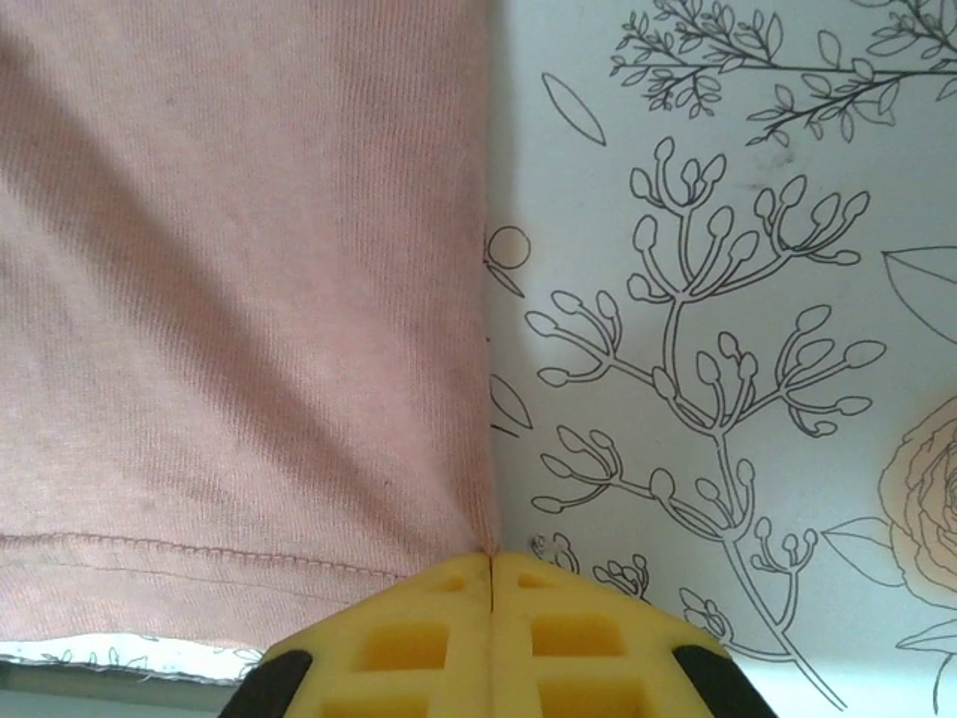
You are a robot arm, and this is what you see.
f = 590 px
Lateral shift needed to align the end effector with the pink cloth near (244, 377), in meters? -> Left 0.042 m
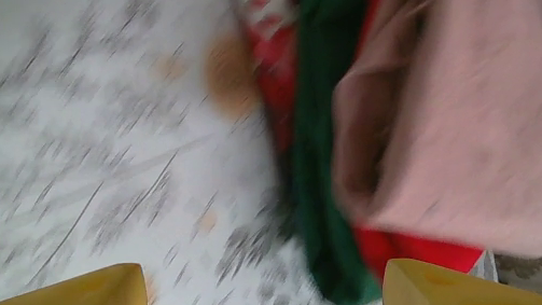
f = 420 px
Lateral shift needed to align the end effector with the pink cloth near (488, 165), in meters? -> Right 0.105 m
